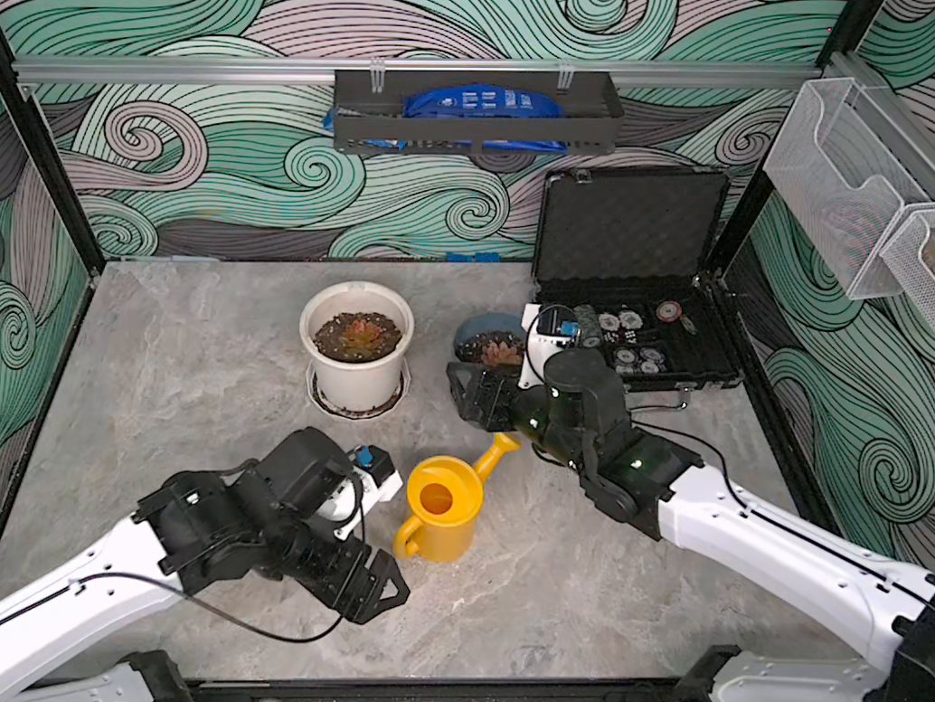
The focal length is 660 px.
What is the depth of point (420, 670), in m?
0.79
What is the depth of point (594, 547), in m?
0.89
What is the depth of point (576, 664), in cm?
79.7
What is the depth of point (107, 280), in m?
1.20
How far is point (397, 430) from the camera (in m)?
1.01
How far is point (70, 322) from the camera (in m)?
1.19
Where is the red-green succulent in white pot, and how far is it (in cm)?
(350, 336), 97.9 cm
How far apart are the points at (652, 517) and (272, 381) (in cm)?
65.3
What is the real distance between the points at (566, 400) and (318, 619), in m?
0.46
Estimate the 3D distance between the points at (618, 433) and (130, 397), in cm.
75.5
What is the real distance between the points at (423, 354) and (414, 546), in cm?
34.3
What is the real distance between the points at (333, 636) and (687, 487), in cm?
48.2
